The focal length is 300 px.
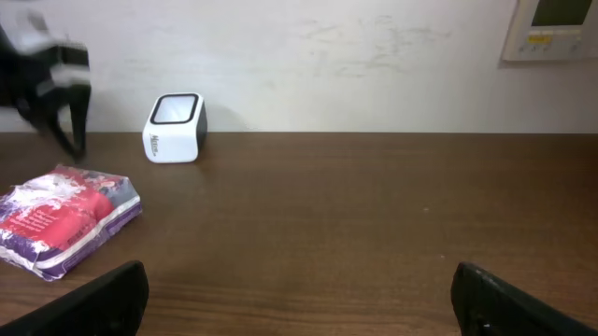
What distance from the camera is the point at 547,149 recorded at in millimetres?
539

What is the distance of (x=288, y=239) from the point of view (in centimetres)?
35.4

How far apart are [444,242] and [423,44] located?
364 millimetres

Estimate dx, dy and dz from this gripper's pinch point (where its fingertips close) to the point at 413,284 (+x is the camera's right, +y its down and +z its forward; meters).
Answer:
(0.115, 0.080, 0.200)

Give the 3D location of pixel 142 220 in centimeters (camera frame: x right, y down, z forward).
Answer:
(-19.8, 6.9, 38.8)

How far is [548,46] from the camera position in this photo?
20.24 inches

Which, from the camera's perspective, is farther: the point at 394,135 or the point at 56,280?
the point at 394,135

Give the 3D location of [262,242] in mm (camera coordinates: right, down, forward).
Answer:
(-39, 87, 350)

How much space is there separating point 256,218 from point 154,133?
24.5 centimetres

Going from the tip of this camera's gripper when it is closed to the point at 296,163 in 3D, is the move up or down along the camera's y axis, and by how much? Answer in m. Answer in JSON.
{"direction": "up", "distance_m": 0.040}

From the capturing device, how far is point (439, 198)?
0.417 metres

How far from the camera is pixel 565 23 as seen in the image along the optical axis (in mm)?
494

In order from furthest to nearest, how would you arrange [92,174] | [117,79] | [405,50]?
1. [117,79]
2. [405,50]
3. [92,174]

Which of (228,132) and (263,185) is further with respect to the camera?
(228,132)

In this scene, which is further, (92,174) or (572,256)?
(92,174)

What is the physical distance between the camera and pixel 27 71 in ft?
0.830

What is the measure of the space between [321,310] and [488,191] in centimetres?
30.9

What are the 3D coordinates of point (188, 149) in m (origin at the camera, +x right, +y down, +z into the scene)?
(-0.183, -0.029, 0.513)

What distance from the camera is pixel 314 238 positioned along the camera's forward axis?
0.353 meters

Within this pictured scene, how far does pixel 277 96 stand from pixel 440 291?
44.3cm

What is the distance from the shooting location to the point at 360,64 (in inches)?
22.05

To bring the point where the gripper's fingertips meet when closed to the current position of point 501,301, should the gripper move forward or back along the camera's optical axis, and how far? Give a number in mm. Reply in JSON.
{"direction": "back", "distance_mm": 22}

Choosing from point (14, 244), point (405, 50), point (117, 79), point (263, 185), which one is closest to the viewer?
point (14, 244)

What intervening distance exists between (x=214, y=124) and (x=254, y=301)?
0.439 metres

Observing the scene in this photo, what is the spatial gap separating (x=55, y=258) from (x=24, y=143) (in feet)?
1.552

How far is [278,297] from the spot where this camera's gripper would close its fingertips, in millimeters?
210

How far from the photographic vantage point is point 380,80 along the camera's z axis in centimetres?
57.2
